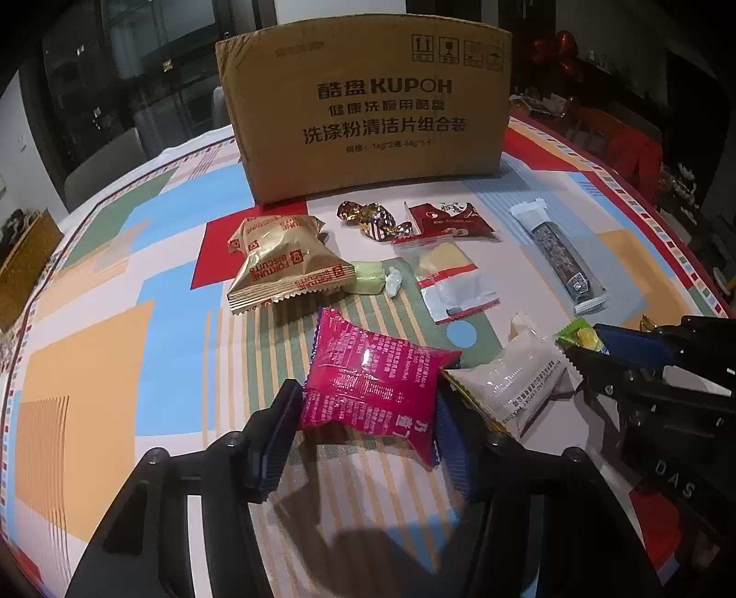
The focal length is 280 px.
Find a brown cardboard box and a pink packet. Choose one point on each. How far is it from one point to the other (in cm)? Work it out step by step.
Brown cardboard box: pixel (336, 102), depth ≈ 15.9 cm
Pink packet: pixel (371, 382), depth ≈ 10.1 cm
Difference in the image plane ≈ 17.5 cm
Depth difference = 15.9 − 10.1 = 5.8 cm
Distance = √(difference in the image plane² + depth difference²) = √(17.5² + 5.8²) = 18.4 cm
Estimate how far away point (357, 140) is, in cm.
18.6
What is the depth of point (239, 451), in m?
0.069
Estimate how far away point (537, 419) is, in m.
0.109
